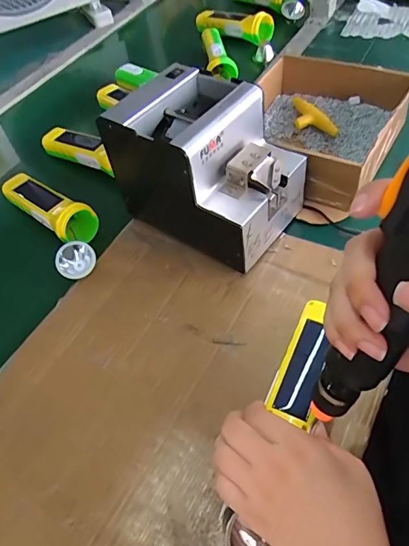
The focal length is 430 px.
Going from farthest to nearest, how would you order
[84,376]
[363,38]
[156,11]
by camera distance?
[156,11], [363,38], [84,376]

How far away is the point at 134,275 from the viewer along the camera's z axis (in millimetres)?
486

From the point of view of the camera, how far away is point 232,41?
790mm

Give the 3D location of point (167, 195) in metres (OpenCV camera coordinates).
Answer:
(-0.039, -0.082, 0.454)

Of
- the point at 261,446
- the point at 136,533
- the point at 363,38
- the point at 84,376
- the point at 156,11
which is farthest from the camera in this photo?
the point at 156,11

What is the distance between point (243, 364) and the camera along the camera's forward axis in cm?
40.8

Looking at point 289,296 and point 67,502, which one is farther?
point 289,296

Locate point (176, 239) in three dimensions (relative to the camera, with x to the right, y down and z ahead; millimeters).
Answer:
(-32, -39, 503)

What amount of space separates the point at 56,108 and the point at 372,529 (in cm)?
96.3

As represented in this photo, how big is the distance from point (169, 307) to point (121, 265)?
8.7 centimetres

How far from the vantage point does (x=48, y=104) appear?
0.94 metres

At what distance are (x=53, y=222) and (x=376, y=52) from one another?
2.077 ft

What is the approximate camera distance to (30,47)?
0.98 m

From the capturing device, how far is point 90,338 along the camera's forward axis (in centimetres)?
44.2

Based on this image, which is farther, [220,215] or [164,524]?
[220,215]

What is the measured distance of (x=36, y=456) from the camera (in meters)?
0.37

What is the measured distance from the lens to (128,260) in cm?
50.1

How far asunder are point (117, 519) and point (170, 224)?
295 mm

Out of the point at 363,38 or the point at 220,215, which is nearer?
the point at 220,215

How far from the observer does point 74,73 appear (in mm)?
969

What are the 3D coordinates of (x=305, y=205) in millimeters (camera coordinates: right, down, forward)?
(122, -81, 520)

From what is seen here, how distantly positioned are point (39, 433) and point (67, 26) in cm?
98.7

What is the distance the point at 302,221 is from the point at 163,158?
190 mm
